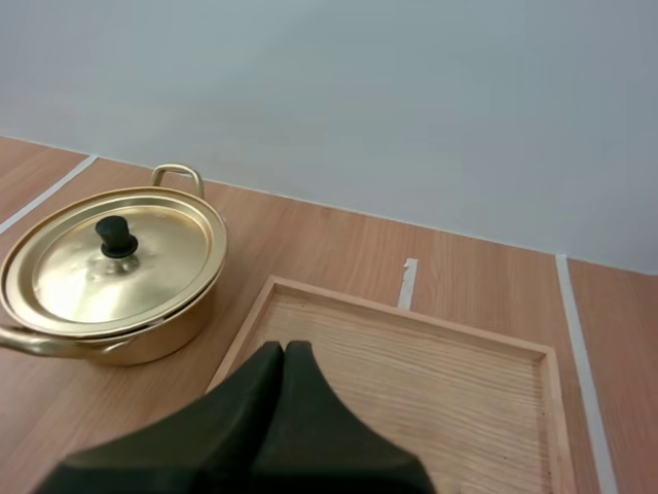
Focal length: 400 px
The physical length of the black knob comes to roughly 3 cm.
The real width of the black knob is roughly 2 cm.
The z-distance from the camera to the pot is 30 cm.
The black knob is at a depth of 31 cm.
